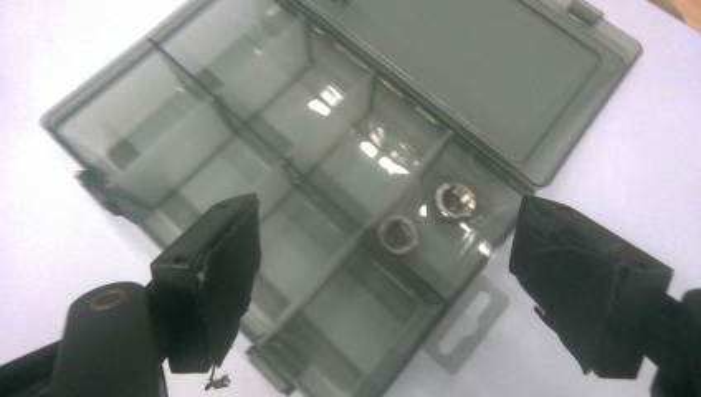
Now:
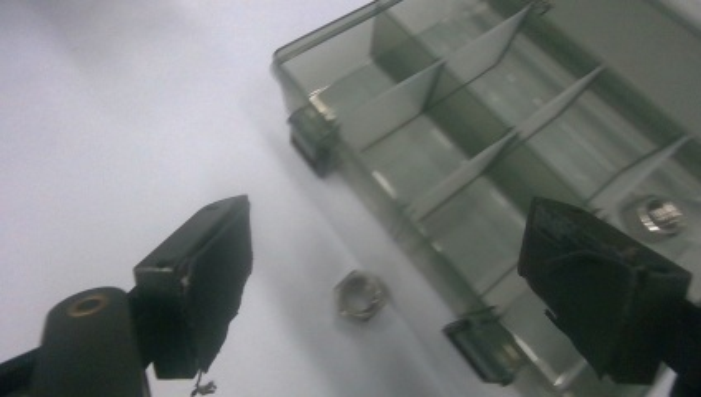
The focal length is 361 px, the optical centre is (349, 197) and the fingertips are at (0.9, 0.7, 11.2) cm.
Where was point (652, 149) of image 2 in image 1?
[433, 143]
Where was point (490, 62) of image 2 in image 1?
[285, 78]
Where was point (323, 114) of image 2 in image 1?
[103, 172]
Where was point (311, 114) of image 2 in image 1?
[95, 174]
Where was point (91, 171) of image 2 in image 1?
out of view
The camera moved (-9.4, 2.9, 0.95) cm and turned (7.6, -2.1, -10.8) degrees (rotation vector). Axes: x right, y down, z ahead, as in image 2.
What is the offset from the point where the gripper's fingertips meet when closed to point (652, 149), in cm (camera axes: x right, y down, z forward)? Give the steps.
Match in image 1: (433, 143)
Lens distortion: small
Corrected for the turn = (433, 143) rotated by (-7.6, 2.1, 10.8) degrees = (450, 209)
Disparity in x = 450 − 652 = -202 px
Pixels from centre = 450 − 349 = 101 px
Depth = (focal length × move right − pixels from centre × move ahead) ÷ disparity = (361 × (-9.4) − 101 × 0.95) ÷ (-202) = (-3393.4 − 95.95) ÷ (-202) = -3489.35 ÷ (-202) = 17.3 cm
Right of the camera ≈ 14.7 cm
Down from the camera ≈ -2.3 cm
From the fingertips = (right, down, depth) − fingertips = (14.7, -2.3, 17.3) − (0.9, 0.7, 11.2) = (13.8, -3.0, 6.1) cm
Between the fingers? no
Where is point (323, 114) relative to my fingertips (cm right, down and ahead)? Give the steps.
Match in image 1: (103, 172)
Lens distortion: small
Corrected for the turn = (103, 172) rotated by (-7.6, 2.1, 10.8) degrees = (128, 177)
Disparity in x = 128 − 323 = -195 px
Pixels from centre = 128 − 349 = -221 px
Depth = (focal length × move right − pixels from centre × move ahead) ÷ disparity = (361 × (-9.4) − (-221) × 0.95) ÷ (-195) = (-3393.4 − (-209.95)) ÷ (-195) = -3183.45 ÷ (-195) = 16.3 cm
Right of the camera = (x − centre x) × depth ÷ focal length = (323 − 349) × 16.3 ÷ 361 = -1.2 cm
Down from the camera = (y − centre y) × depth ÷ focal length = (114 − 197) × 16.3 ÷ 361 = -3.7 cm
From the fingertips = (right, down, depth) − fingertips = (-1.2, -3.7, 16.3) − (0.9, 0.7, 11.2) = (-2.1, -4.4, 5.1) cm
Between the fingers? no
